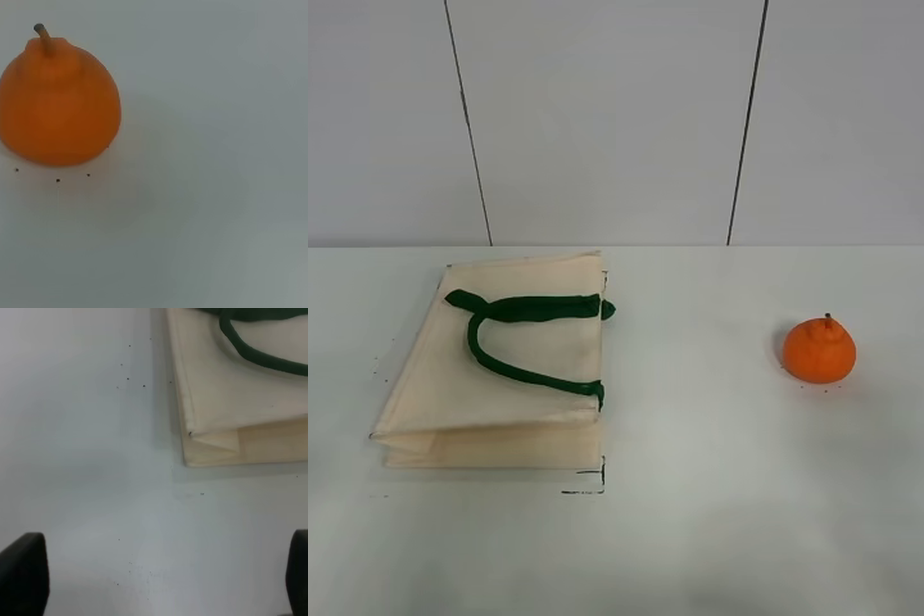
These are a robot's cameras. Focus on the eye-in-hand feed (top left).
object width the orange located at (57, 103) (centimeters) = 8.1
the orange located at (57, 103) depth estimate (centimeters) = 45.8
